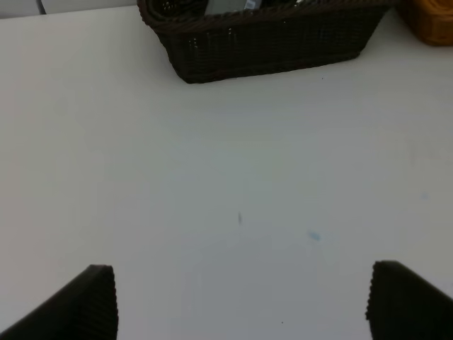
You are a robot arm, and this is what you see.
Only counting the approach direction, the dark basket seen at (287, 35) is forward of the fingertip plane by 0.430m.
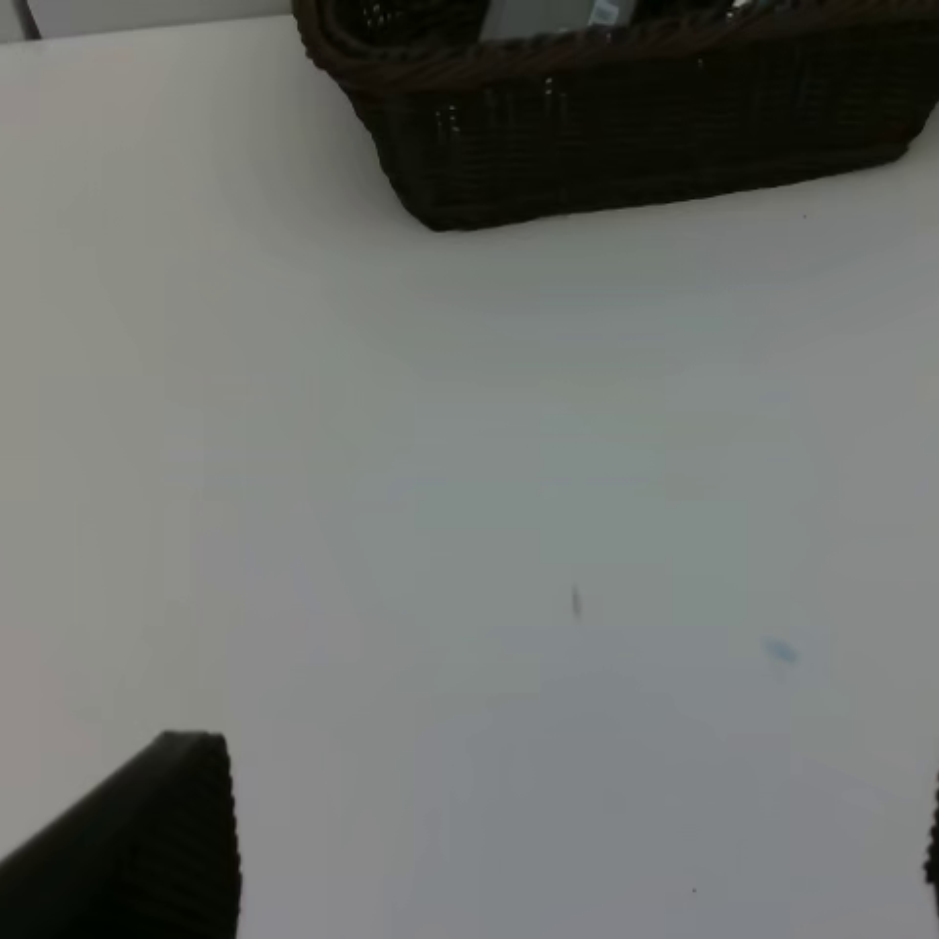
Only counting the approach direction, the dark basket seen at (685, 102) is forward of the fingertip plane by 0.430m.
